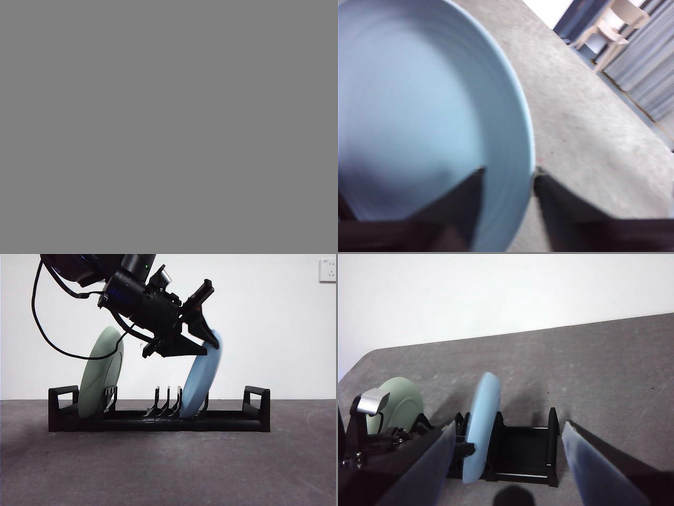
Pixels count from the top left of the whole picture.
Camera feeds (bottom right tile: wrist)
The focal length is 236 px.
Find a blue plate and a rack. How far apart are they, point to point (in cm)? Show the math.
Blue plate: pixel (481, 422), depth ≈ 34.5 cm
Rack: pixel (526, 450), depth ≈ 48.2 cm
Offset across the image ≈ 11.2 cm
Depth offset = 48.2 − 34.5 = 13.7 cm
Total distance = √(offset across the image² + depth offset²) = √(11.2² + 13.7²) = 17.7 cm
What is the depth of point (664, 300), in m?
0.675
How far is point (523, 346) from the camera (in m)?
0.756
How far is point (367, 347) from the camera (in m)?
1.019
